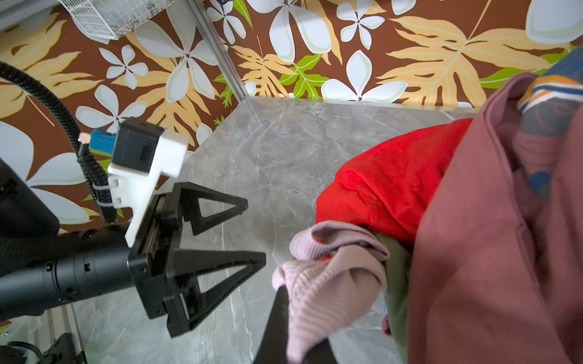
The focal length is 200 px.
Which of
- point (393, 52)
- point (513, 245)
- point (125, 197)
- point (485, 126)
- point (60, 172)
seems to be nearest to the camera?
point (513, 245)

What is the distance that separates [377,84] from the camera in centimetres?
49.3

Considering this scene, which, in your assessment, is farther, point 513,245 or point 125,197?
point 125,197

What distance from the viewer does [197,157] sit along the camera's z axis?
25.12 inches

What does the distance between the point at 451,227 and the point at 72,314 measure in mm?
686

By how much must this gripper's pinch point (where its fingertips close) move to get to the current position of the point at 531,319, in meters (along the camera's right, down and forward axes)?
(0.108, 0.007, -0.004)

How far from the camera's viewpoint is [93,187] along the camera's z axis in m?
0.166

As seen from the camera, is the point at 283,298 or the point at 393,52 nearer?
the point at 283,298

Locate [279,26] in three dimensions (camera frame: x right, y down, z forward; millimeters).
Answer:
(-29, -372, 525)

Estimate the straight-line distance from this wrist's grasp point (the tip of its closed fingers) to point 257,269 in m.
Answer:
0.103

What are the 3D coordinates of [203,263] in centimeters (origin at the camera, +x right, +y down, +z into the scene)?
(-6.8, 6.0, 15.8)

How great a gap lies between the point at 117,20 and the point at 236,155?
1.097ft

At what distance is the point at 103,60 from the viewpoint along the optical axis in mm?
499

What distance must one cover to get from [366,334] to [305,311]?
24.0 cm

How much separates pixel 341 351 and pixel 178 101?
2.398 ft

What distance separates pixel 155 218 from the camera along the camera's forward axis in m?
0.197

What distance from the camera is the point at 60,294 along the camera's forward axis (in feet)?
0.528

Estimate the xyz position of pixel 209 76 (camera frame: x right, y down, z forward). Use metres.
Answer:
(-0.286, -0.344, 0.713)

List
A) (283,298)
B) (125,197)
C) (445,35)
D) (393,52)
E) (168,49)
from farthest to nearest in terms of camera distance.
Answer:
(168,49), (393,52), (445,35), (125,197), (283,298)

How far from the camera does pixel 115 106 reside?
0.538 metres

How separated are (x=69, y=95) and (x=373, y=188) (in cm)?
67.9

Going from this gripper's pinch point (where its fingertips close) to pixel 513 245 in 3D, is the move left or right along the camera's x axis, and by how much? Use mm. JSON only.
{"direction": "right", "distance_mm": 116}

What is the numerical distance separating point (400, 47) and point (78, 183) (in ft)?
2.643

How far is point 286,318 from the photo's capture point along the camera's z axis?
73 mm

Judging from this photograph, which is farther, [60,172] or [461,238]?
[60,172]

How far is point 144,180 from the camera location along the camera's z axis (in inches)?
6.23

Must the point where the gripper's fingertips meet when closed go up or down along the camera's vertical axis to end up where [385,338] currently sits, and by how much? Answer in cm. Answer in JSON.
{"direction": "down", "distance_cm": 12.5}
